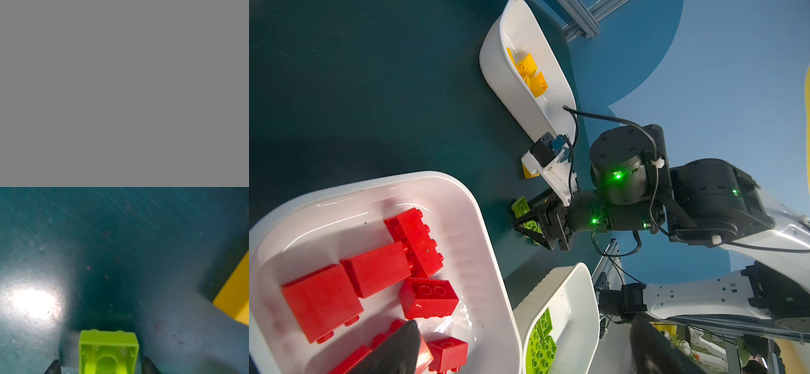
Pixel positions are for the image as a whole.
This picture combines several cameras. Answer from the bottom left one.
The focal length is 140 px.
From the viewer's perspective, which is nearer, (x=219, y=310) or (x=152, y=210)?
(x=152, y=210)

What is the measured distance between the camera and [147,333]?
94mm

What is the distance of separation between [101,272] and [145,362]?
2.20 inches

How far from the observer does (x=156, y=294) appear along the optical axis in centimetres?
8.7

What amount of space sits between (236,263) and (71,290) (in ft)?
0.292

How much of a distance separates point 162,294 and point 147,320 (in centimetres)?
1.8

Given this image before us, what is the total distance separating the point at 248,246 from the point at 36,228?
0.351 feet

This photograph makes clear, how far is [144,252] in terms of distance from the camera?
7.8cm

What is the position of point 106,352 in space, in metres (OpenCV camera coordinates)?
(-0.011, 0.038, 0.080)

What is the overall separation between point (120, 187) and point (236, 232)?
0.061 meters

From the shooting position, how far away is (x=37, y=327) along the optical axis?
8.0cm

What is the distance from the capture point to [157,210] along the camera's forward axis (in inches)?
2.88

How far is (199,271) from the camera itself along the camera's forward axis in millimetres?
87

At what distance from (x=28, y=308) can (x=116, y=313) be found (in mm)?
52

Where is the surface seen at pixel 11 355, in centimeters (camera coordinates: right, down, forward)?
(-7.5, 4.7, 8.3)

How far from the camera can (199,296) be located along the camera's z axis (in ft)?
0.300

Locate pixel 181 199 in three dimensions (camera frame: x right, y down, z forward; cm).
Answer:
(2.5, -3.5, 7.4)

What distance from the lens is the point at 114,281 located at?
3.15 inches

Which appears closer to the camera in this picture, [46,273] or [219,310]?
[46,273]

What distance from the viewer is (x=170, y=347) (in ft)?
0.330
